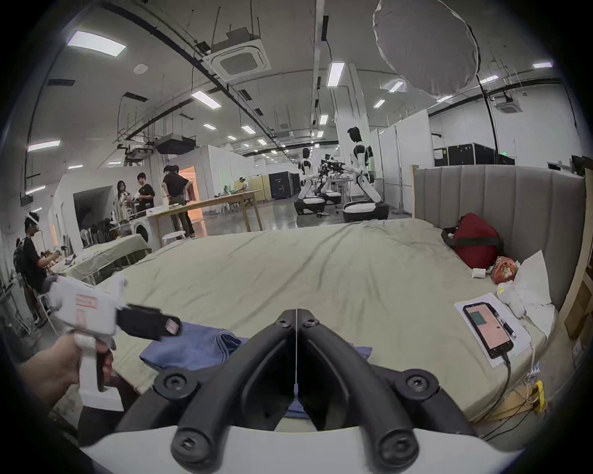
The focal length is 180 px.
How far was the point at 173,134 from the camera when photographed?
4.688 m

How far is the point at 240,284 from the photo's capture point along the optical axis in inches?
21.77

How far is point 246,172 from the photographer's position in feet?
25.348

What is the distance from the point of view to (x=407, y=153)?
2.433 meters

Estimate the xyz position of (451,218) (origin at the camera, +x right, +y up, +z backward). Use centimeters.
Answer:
(76.7, 9.4, -64.6)

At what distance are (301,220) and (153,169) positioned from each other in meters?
7.131

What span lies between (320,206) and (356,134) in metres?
1.869

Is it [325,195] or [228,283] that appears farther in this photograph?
[325,195]

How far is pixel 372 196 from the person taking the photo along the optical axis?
2.462 m

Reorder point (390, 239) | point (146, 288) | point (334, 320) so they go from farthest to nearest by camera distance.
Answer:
point (390, 239), point (146, 288), point (334, 320)

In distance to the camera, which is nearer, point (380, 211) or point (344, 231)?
point (344, 231)

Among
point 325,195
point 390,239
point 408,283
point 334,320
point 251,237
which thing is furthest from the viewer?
point 325,195

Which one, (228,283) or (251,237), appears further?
(251,237)

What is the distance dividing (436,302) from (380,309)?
0.151 meters

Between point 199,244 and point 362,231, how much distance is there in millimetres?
1073

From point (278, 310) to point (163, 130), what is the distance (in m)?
8.873

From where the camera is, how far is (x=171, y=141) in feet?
15.748

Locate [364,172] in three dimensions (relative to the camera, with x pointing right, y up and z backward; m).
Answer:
(0.973, 0.931, -2.297)

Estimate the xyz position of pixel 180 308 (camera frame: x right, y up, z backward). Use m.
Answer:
(-0.355, -0.218, -0.431)

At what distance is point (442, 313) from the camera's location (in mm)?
285

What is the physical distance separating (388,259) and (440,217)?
0.508 metres

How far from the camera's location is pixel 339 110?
190.68 inches

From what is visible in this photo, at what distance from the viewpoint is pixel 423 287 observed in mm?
394
